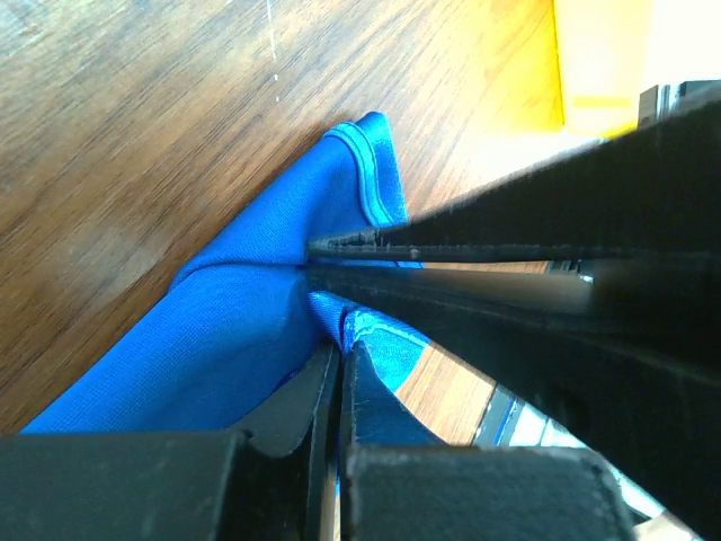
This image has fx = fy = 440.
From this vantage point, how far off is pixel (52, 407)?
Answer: 8.7 centimeters
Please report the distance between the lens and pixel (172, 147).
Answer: 9.7 centimeters
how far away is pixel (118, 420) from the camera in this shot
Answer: 9.3 centimeters
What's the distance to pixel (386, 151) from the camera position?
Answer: 14.4 centimeters
